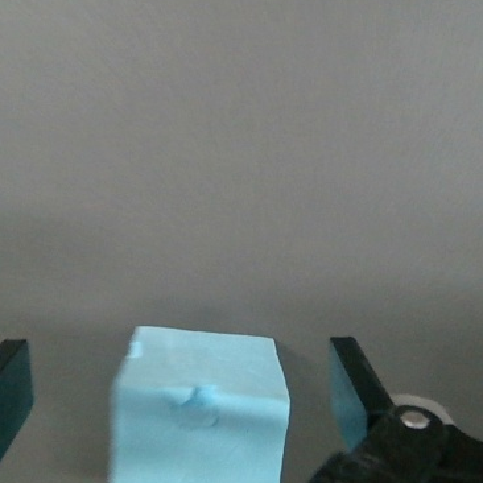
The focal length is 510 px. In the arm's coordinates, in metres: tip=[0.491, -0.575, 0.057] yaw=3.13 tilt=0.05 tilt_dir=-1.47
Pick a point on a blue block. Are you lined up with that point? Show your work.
Blue block: at (198, 412)
Going straight down, the gripper lands at: (192, 307)
Error right in the image ≈ 0.004 m
Error up in the image ≈ -0.024 m
Image right, in the arm's axes = (cos(yaw), sin(yaw)) = (cos(3.13), sin(3.13)) = (-1.000, 0.012)
Image up, in the arm's axes = (-sin(yaw), cos(yaw)) = (-0.012, -1.000)
Move = error right × image right + error up × image up = 0.004 × (-1.000, 0.012) + (-0.024) × (-0.012, -1.000) = (-0.004, 0.024) m
Target = tip + move = (0.491, -0.575) + (-0.004, 0.024) = (0.487, -0.551) m
Length of the move = √((-0.004)² + 0.024²) = 0.024 m
Lined up (within 0.02 m)? 0.024 ≥ 0.02, so no
